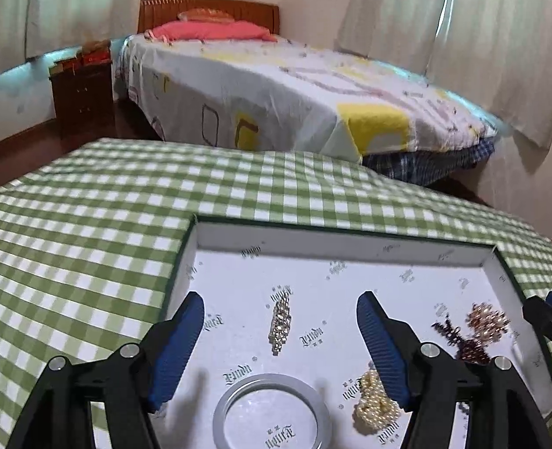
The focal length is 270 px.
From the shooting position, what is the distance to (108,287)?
0.18m

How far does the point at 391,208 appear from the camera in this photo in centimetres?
30.1

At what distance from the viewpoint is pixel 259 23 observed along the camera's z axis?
6.776 feet

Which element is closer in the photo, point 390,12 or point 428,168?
point 428,168

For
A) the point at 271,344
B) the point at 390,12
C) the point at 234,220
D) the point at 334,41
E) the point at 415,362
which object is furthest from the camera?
the point at 334,41

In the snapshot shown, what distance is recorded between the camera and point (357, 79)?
2.372 ft

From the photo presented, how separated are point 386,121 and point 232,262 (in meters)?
0.40

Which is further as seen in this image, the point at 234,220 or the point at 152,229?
the point at 152,229

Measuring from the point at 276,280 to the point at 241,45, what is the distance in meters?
1.40

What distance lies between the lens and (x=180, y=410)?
0.417 feet

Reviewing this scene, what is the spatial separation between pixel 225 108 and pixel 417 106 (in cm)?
59.5

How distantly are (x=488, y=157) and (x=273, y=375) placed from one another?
174.6 centimetres

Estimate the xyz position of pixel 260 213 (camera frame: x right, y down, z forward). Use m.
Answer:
(-0.016, -0.012, 0.279)

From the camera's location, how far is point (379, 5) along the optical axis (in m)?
1.30

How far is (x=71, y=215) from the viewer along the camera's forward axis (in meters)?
0.23

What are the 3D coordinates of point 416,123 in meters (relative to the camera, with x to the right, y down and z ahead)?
(0.317, -0.230, 0.526)

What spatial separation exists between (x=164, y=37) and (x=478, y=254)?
1.92 m

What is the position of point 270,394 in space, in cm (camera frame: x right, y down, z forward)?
(-0.4, 10.5, 14.5)

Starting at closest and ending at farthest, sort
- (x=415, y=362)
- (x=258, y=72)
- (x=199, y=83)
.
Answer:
1. (x=415, y=362)
2. (x=258, y=72)
3. (x=199, y=83)

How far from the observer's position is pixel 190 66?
0.72m

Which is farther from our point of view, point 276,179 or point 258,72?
point 258,72

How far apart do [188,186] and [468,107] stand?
1634 millimetres

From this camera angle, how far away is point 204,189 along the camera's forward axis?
29.1cm
